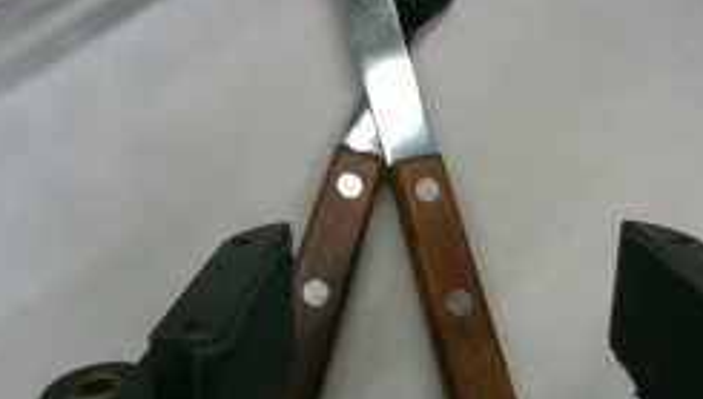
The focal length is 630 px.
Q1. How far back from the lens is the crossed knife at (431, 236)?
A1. 14.3 cm.

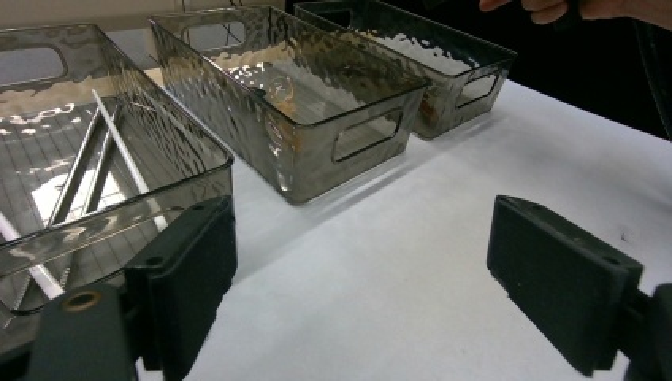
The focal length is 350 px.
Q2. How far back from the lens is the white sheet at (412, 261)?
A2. 25.5 cm.

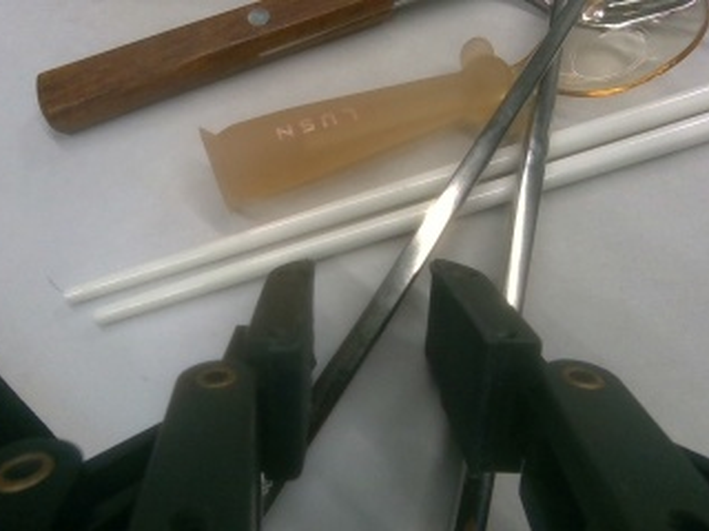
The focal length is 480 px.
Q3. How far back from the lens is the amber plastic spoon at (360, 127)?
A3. 11.4 cm.

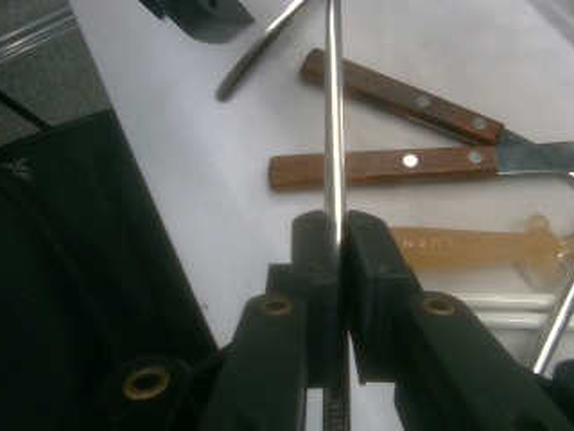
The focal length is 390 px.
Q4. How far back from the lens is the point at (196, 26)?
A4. 11.3 cm.

